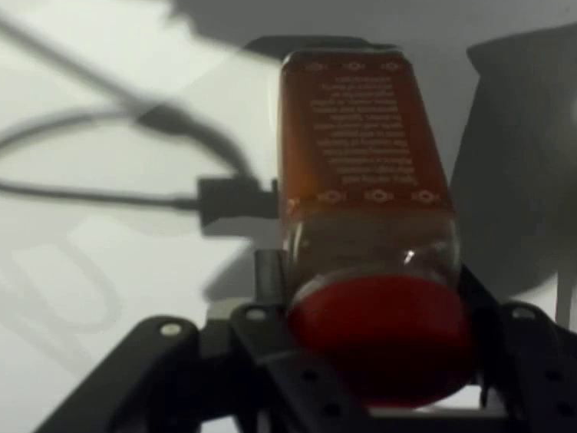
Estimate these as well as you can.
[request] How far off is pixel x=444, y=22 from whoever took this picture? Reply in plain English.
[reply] Maybe 7.7 inches.
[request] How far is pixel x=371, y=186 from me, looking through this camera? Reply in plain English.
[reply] Estimated at 5.4 inches.
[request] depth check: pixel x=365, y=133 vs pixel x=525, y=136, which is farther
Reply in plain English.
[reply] Pixel x=525, y=136, I'd say.
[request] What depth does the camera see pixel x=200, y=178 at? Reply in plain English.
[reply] Approximately 8.9 inches.
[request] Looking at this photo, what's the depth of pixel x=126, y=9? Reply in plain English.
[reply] Pixel x=126, y=9 sits about 7.5 inches away.
